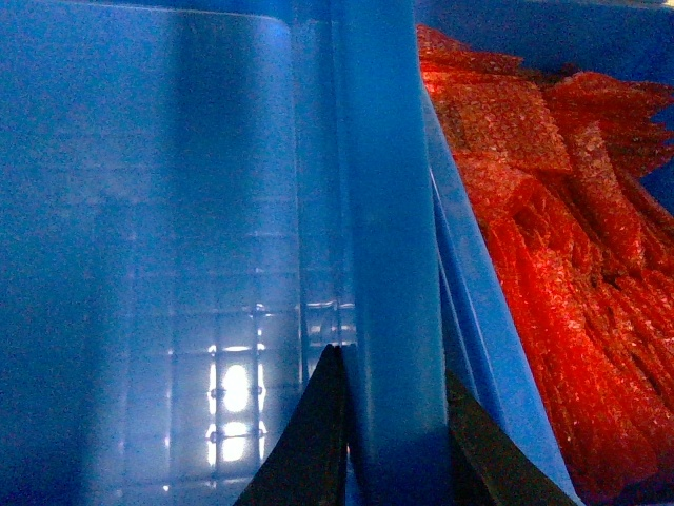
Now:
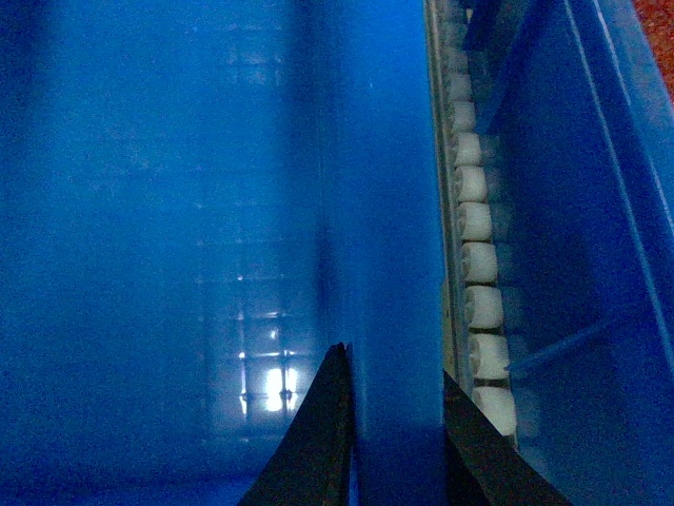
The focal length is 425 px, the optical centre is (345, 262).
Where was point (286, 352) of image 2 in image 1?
[260, 346]
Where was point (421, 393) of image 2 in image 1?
on the gripper
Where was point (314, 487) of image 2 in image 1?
on the gripper
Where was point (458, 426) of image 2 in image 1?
on the gripper
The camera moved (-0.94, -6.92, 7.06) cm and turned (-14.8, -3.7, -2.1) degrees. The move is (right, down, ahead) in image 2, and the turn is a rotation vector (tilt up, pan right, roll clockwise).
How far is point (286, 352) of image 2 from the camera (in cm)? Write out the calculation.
Same point in image 1: (260, 346)
Lens distortion: small
With the camera's turn undone = (260, 346) rotated by (14.8, 3.7, 2.1) degrees = (289, 232)
Disparity in y = 232 - 352 = -120 px
Pixels from centre = 232 - 262 = -30 px
Depth = (focal length * move down - pixels from centre * move ahead) / disparity = (425 * (-6.92) - (-30) * 7.06) / (-120) = (-2941 - (-211.8)) / (-120) = -2729.2 / (-120) = 22.7 cm
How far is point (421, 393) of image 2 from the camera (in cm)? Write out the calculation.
Same point in image 1: it moves with the camera, so can't triangulate
Depth ~ 7.3 cm
